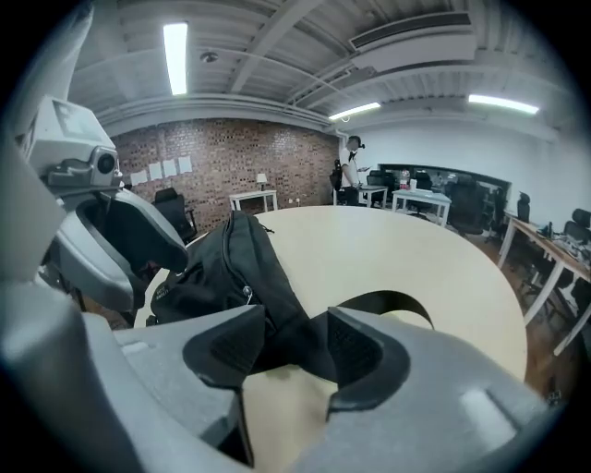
point (307, 110) camera range ... 2.5 m
far object point (365, 245) vs point (294, 127) ... point (294, 127)
more distant: point (380, 155) or point (245, 118) ... point (380, 155)
estimated 3D distance, point (245, 118) to point (307, 110) ... 1.4 m
